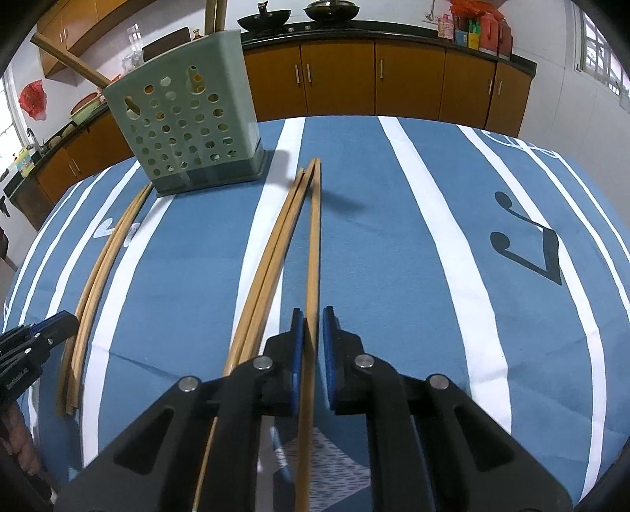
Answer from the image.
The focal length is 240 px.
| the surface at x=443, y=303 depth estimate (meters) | 0.13 |
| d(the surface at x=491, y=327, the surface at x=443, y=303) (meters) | 0.04 |
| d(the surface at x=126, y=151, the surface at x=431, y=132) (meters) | 1.78 |
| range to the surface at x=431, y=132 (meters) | 0.27 |
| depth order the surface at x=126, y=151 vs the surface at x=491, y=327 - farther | surface at x=126, y=151 |
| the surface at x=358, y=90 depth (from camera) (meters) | 1.06 |
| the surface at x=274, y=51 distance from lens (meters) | 0.86 |
